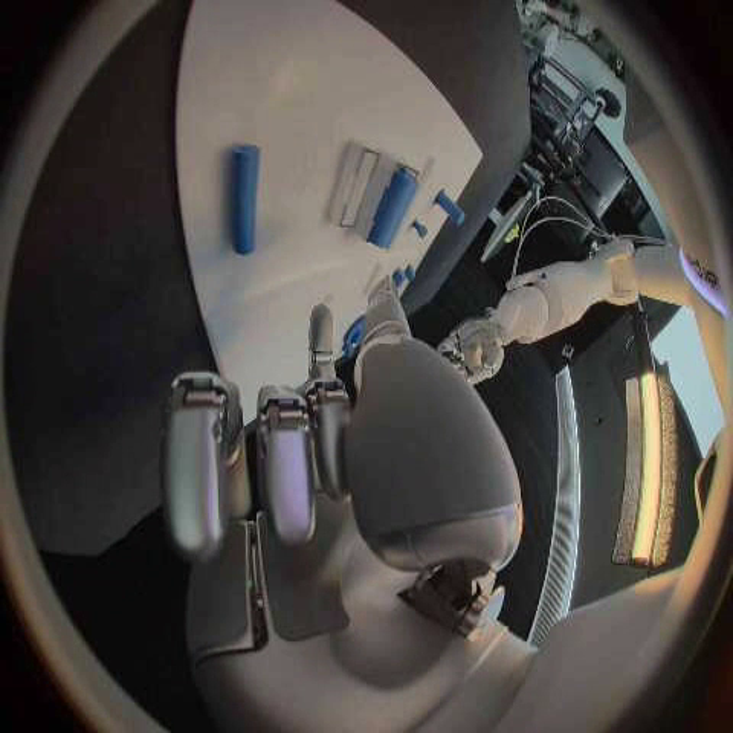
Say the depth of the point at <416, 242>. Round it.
around 30 centimetres

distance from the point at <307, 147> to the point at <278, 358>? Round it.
around 20 centimetres

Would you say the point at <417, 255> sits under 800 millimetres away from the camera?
yes

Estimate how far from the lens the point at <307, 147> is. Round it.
around 10 centimetres

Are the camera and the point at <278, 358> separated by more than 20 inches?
no

